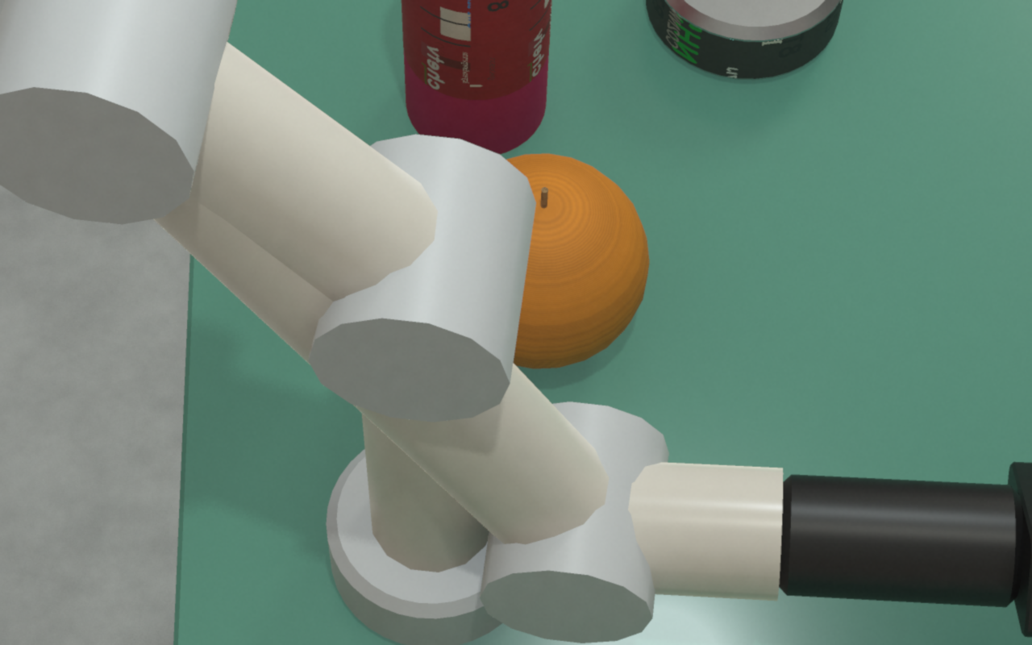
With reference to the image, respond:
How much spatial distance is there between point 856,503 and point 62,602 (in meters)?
0.93

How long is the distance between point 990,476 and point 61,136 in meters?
0.42

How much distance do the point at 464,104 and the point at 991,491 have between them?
10.80 inches

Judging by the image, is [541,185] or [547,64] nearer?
[541,185]

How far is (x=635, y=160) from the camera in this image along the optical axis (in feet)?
2.92

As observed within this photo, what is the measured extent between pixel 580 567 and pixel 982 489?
13.8cm

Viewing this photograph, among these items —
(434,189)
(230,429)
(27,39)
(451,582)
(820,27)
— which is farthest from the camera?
(820,27)

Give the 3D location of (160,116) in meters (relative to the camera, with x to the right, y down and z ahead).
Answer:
(-0.088, -0.051, 0.524)

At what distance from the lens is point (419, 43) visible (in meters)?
0.84

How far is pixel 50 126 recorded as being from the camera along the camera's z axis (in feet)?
1.73

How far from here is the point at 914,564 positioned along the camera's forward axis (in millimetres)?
701

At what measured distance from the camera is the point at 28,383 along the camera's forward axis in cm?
160.9

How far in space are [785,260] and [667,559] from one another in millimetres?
198

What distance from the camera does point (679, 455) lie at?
32.22 inches

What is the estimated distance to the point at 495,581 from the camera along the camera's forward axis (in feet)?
2.31

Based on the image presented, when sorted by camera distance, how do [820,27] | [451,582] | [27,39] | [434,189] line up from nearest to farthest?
1. [27,39]
2. [434,189]
3. [451,582]
4. [820,27]

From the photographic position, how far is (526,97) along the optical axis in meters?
0.87

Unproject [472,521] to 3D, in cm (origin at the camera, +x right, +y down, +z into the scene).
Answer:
(-1.5, 6.8, 73.0)

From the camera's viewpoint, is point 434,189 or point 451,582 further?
point 451,582

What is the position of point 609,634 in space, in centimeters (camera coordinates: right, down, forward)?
(3.2, 10.7, 73.1)

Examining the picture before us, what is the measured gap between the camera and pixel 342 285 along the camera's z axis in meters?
0.59

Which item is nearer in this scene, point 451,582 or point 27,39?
point 27,39

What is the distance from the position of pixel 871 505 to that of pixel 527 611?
0.399 feet
